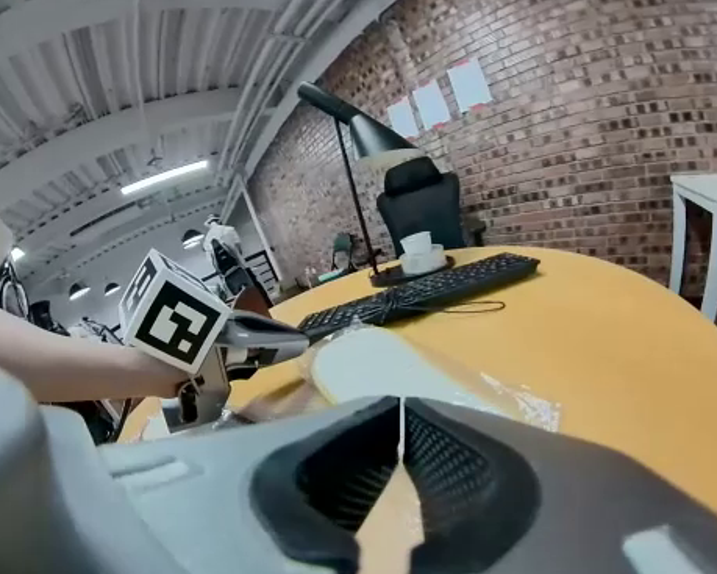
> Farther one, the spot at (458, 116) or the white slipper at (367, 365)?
The spot at (458, 116)
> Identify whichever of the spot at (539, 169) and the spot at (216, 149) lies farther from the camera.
The spot at (216, 149)
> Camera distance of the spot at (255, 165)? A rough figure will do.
Roughly 3.8 meters
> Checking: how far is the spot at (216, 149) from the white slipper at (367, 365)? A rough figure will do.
Roughly 4.9 meters
